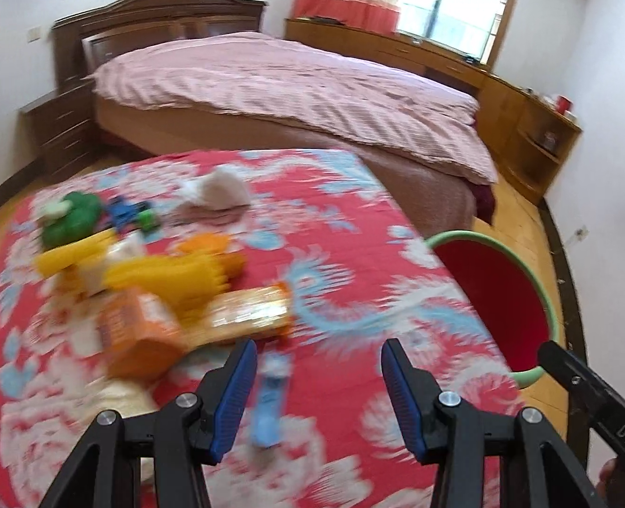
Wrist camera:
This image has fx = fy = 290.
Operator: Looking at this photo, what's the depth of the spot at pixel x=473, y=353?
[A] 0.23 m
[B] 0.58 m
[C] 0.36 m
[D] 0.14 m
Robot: [A]
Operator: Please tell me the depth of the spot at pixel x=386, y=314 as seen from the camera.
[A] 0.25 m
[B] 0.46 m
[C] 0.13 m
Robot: [A]
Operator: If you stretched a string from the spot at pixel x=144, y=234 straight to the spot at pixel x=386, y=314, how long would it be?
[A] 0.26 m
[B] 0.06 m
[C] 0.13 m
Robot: [A]
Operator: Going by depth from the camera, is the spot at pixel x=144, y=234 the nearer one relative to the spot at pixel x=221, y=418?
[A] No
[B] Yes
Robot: [A]
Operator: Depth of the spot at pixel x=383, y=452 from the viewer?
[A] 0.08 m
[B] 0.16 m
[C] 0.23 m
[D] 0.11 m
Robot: [B]
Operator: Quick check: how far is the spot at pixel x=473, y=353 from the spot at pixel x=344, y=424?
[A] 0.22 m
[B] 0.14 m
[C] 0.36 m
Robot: [B]
